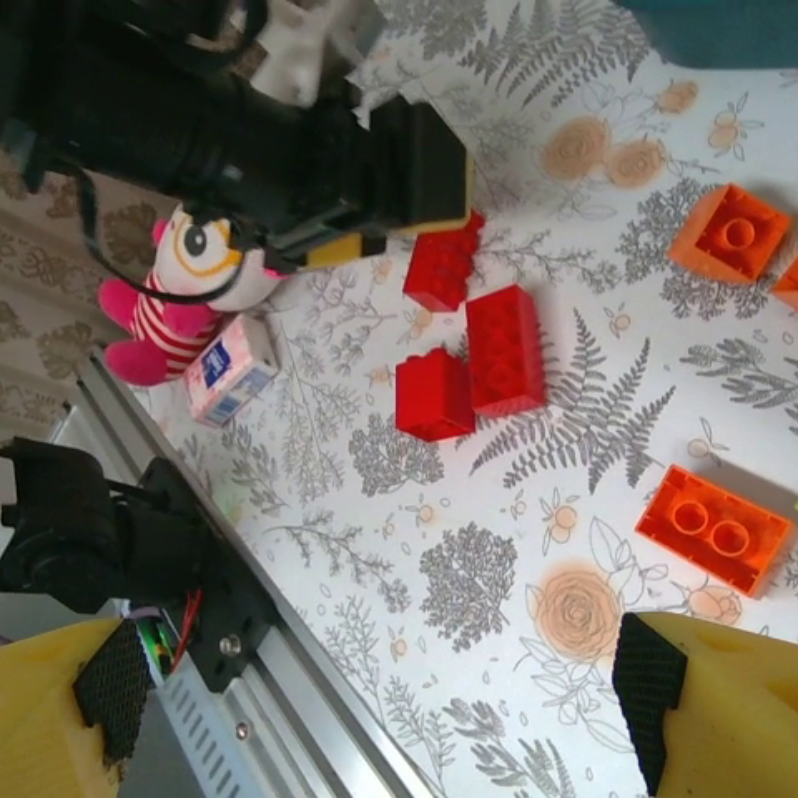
gripper right or left of the pink box located at 233,366? Answer: Right
With the gripper held still, toward which side of the image should the doll be moved to come in line with it? Answer: Right
Would the fingertips end up short of the doll if the gripper moved forward exactly 6.9in? Answer yes or no. Answer: Yes
